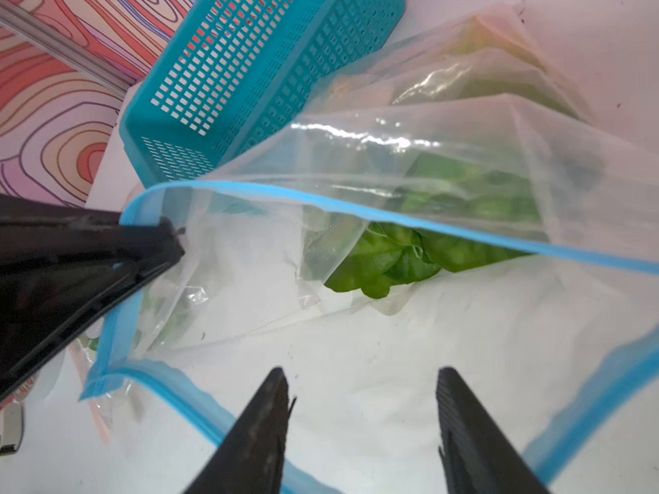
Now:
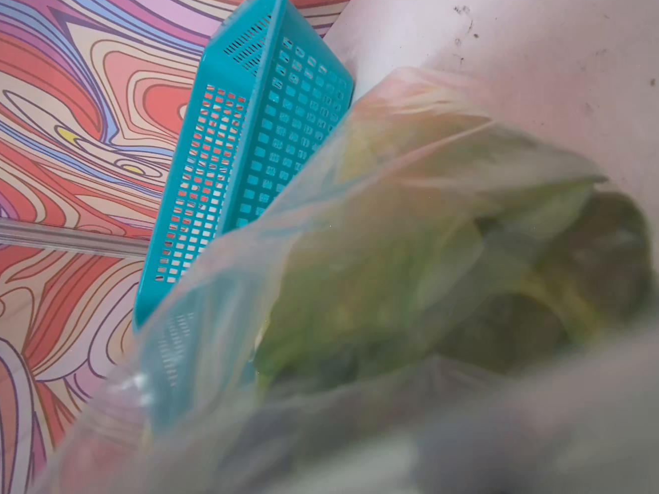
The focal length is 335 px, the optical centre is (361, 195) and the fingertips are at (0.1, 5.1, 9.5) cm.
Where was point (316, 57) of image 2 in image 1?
out of view
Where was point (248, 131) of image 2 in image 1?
[327, 8]
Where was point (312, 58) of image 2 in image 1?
out of view
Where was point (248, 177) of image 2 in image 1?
[310, 47]
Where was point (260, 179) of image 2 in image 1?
[317, 52]
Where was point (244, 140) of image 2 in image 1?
[321, 14]
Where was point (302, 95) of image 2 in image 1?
out of view
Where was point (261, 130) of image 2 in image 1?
[334, 11]
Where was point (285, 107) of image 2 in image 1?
[356, 1]
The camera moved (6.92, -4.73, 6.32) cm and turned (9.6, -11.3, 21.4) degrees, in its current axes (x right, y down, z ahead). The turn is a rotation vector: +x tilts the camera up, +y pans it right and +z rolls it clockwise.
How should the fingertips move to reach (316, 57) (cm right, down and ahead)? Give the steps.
Match in image 1: out of view, so can't triangulate
Depth: about 29.8 cm
Right of the camera: about -4.0 cm
Down from the camera: about -11.5 cm
From the fingertips = (right, down, depth) - fingertips = (-4.0, -11.5, 29.8) - (0.1, 5.1, 9.5) = (-4.1, -16.6, 20.3) cm
Is that point where the fingertips would close? no
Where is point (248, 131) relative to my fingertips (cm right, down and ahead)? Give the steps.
Match in image 1: (327, 8)
Lens distortion: small
Corrected for the turn = (327, 8) rotated by (-9.6, 11.3, -21.4) degrees = (342, 88)
Disparity in x = 342 - 248 = 94 px
Pixels from centre = 342 - 361 = -19 px
Depth = (focal length * move right - pixels from centre * move ahead) / disparity = (335 * 6.92 - (-19) * 6.32) / 94 = (2318.2 - (-120.08)) / 94 = 2438.28 / 94 = 25.9 cm
Right of the camera: about -8.7 cm
Down from the camera: about -4.7 cm
From the fingertips = (right, down, depth) - fingertips = (-8.7, -4.7, 25.9) - (0.1, 5.1, 9.5) = (-8.8, -9.8, 16.4) cm
Is that point where the fingertips would close? no
